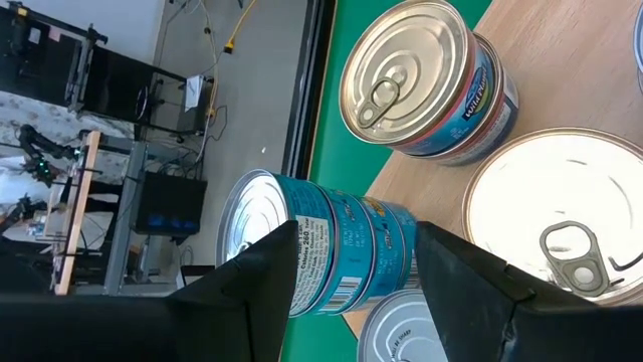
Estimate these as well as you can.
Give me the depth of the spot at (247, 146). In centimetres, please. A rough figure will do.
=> 210 centimetres.
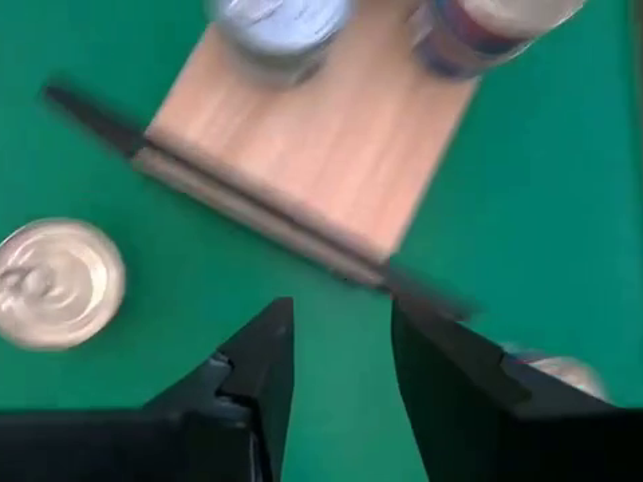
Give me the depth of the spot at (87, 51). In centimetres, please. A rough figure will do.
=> 34 centimetres.
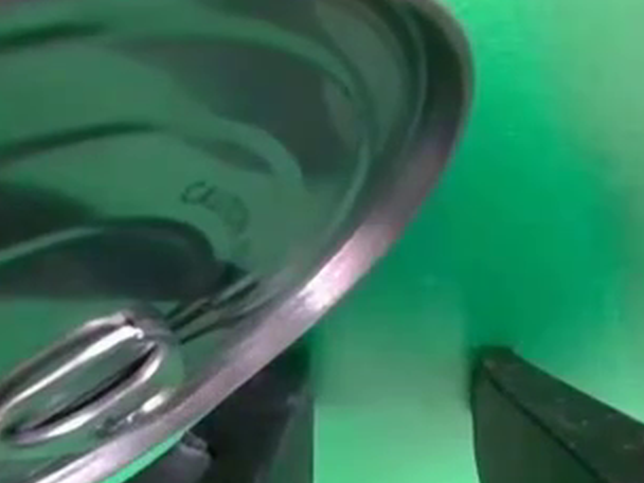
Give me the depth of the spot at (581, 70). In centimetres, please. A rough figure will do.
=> 9 centimetres.
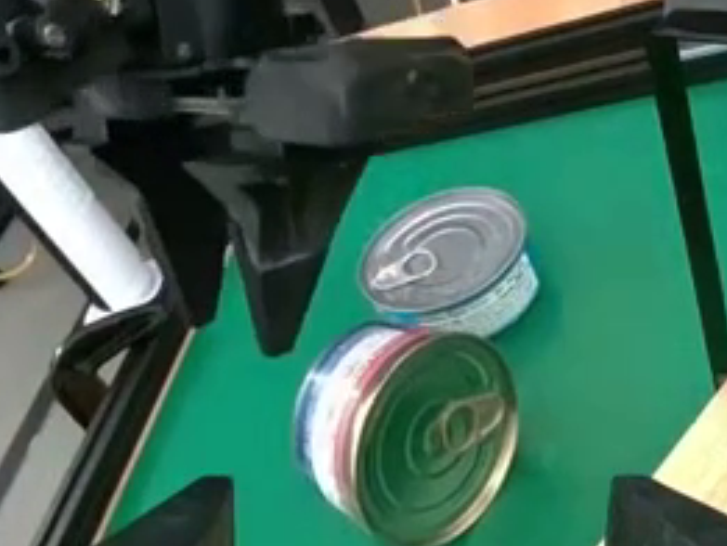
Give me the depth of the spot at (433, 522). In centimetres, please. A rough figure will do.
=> 35 centimetres.
